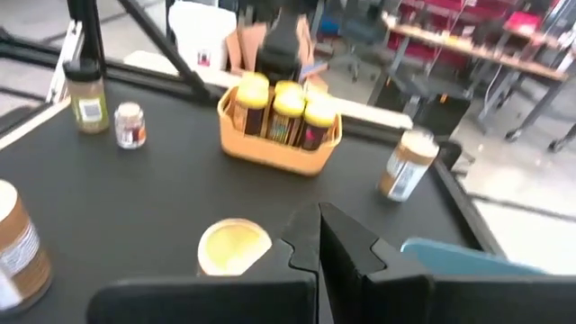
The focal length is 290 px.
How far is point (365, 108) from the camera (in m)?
0.780
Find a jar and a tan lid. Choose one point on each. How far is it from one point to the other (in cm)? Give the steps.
Jar: at (83, 73), depth ≈ 40.5 cm
Tan lid: at (235, 241), depth ≈ 23.3 cm
Gap in the image plane ≈ 31.1 cm
Depth gap = 40.5 - 23.3 = 17.2 cm
Total distance = sqrt(gap in the image plane^2 + depth gap^2) = sqrt(31.1^2 + 17.2^2) = 35.5 cm
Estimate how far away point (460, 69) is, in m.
4.049
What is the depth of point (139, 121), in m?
0.441
